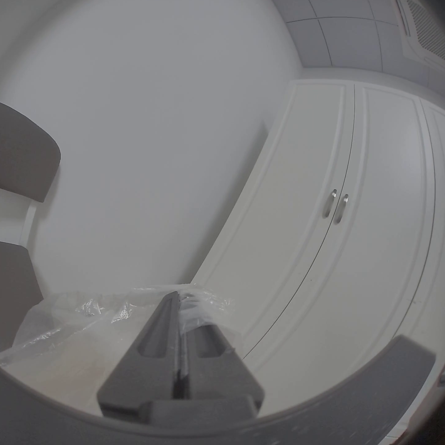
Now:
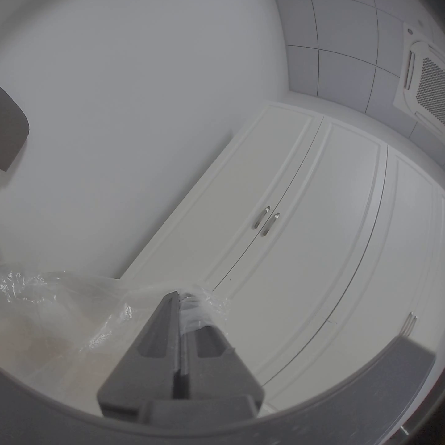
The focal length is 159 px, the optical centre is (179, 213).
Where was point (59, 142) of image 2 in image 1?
[94, 163]
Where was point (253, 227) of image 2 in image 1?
[324, 216]
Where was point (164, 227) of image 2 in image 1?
[222, 235]
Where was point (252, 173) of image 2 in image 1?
[305, 157]
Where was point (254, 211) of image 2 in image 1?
[320, 199]
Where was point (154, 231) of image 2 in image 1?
[206, 241]
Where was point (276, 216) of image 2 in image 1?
[345, 199]
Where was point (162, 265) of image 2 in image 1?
[228, 278]
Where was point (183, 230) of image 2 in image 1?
[245, 235]
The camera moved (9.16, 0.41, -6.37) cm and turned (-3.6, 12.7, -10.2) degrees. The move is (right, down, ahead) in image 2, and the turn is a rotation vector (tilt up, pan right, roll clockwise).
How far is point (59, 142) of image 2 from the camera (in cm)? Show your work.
In image 1: (94, 163)
Lens distortion: too large to triangulate
Estimated depth ≈ 48.6 cm
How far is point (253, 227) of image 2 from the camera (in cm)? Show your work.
In image 1: (324, 216)
Lens distortion: too large to triangulate
Estimated depth ≈ 60.0 cm
